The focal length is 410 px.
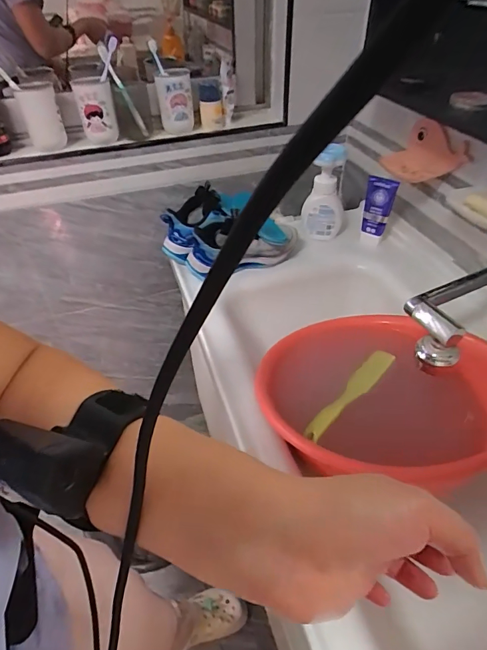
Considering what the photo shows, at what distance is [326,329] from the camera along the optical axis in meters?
0.732

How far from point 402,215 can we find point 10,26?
162.9 cm

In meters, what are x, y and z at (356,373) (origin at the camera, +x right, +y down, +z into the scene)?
(0.179, 0.077, 0.653)

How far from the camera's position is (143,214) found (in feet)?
3.331

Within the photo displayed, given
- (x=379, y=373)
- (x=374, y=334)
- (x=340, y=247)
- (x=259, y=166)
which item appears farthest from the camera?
(x=259, y=166)

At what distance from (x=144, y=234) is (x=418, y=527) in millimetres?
976

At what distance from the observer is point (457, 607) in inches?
18.99

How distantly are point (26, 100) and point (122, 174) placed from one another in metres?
0.222

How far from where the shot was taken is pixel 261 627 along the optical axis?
42.32 inches

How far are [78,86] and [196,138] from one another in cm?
26.3

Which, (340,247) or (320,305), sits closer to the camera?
(320,305)

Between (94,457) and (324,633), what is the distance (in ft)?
1.047

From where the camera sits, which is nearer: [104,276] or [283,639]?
[283,639]

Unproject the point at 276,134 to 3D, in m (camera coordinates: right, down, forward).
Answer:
(0.082, -0.472, 1.018)

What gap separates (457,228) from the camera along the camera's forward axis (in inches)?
31.21

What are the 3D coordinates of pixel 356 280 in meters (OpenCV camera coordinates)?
(0.230, -0.091, 0.837)

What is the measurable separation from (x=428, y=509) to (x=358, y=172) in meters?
1.056

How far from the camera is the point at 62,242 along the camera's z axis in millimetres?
979

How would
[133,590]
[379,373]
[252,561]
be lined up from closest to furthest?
[252,561] → [133,590] → [379,373]

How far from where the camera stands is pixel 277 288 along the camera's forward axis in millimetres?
811

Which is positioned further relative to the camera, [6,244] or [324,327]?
[6,244]

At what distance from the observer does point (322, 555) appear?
173 mm

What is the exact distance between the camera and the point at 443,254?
0.818 meters
